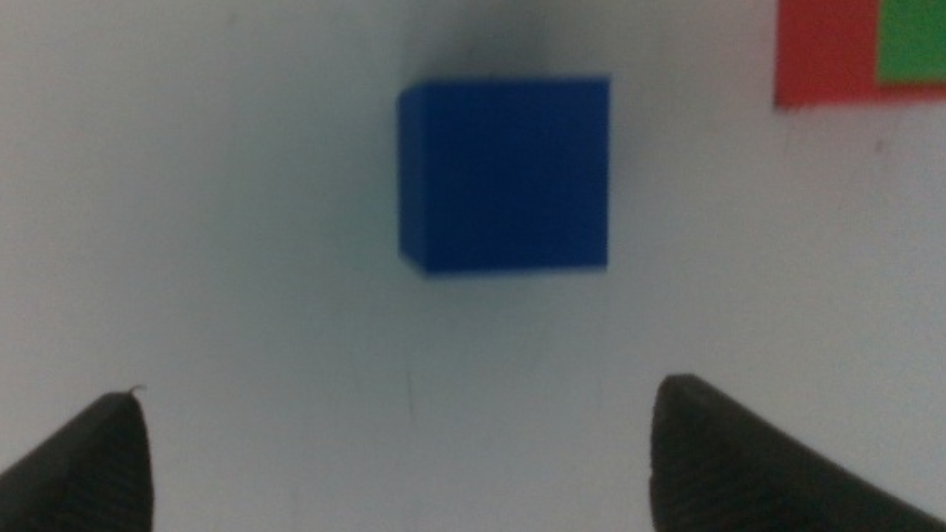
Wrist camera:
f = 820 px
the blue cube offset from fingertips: Right: 3 cm, up: 2 cm and forward: 11 cm
